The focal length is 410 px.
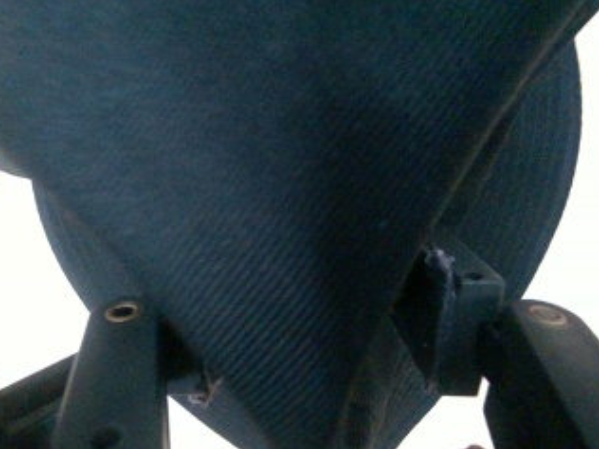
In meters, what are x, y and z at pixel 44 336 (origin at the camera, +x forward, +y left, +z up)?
(0.190, 0.124, -0.054)

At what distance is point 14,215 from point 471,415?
236mm

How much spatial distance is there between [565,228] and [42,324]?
9.87 inches

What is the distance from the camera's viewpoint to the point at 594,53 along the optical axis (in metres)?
0.20

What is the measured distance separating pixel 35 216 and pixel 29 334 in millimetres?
57

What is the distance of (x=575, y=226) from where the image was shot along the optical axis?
0.20m

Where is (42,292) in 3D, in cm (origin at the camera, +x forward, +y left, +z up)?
(18.9, 12.4, -3.3)

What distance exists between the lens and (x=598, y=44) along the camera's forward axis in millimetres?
197

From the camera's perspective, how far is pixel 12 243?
0.19m

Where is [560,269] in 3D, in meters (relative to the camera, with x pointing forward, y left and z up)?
(0.198, -0.119, -0.021)

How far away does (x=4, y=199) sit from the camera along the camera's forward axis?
18.8cm

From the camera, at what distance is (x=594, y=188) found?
198 mm

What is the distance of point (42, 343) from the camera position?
0.622 feet

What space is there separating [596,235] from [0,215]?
11.04 inches

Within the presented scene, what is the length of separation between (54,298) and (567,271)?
9.52 inches

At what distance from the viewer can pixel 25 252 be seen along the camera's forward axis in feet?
0.62

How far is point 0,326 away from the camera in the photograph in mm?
189
